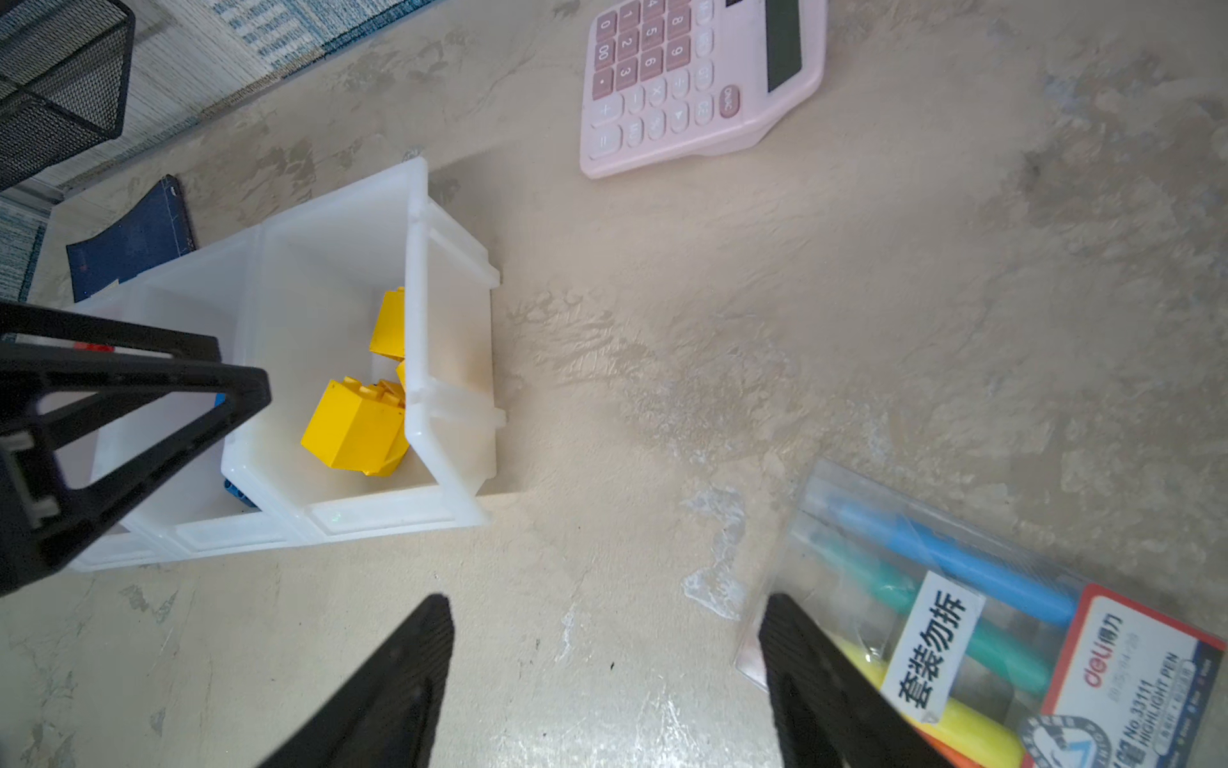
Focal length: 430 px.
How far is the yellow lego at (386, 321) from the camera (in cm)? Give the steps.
True size ~ 4.0 cm
Opposite edges: (386, 292), (386, 356)
Size in the image = 356 - 292 = 64 px
Distance from the camera = focal length * true size / size in the image = 430 * 4.0 / 64 = 26.9 cm
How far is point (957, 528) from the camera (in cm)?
18.5
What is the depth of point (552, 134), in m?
0.308
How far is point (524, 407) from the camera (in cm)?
27.0
